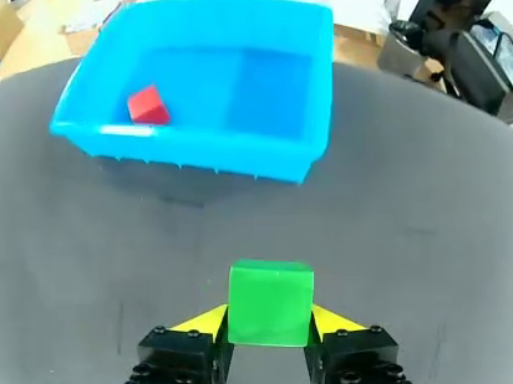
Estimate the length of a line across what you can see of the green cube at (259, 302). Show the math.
Physical size ≈ 3.2 cm
Edges: (228, 301), (311, 305)
Apparent size = √((311 − 228)² + (305 − 301)²) = 83 px
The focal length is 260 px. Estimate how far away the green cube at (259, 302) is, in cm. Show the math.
Depth = focal length × physical size / apparent size = 260 × 3.2 / 83 = 10.0 cm
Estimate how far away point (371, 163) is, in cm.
22.8
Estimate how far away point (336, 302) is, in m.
0.200
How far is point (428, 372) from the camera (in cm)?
18.7
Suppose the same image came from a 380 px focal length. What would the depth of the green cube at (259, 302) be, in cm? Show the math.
Depth = focal length × physical size / apparent size = 380 × 3.2 / 83 = 14.7 cm
